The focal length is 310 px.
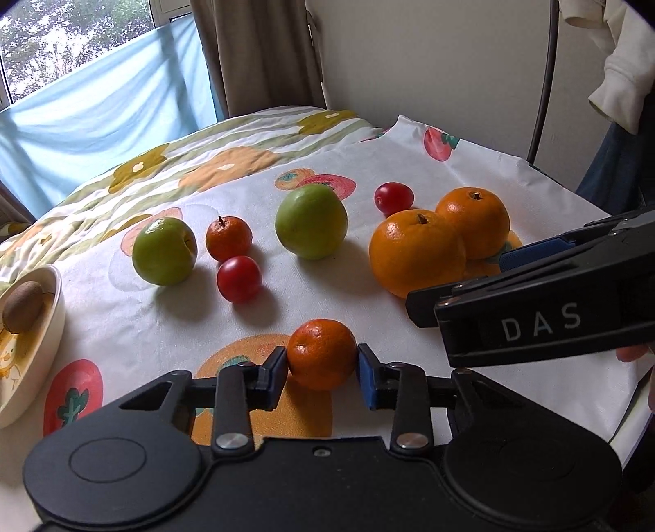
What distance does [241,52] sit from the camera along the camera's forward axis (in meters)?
1.032

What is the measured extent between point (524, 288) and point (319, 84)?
152.1cm

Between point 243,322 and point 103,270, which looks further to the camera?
point 103,270

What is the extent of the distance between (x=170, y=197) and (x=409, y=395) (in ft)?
2.650

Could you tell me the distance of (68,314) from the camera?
0.219m

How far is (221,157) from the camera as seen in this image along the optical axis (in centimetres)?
84.6

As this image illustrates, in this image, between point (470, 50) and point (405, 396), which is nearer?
point (405, 396)

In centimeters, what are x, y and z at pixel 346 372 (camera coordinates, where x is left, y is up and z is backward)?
(-1.1, -4.0, -13.8)

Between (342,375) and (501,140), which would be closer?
(342,375)

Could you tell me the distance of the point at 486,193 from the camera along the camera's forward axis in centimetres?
19.0

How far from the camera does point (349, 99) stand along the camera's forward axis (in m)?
1.147

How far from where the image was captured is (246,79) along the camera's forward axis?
44.93 inches

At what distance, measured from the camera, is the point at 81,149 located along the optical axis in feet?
3.423

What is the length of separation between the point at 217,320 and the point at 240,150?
0.817 meters

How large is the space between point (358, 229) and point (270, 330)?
4.37 inches

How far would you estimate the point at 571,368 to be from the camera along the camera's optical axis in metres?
0.135

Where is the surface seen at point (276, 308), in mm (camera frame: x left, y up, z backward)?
(30, -15, -199)
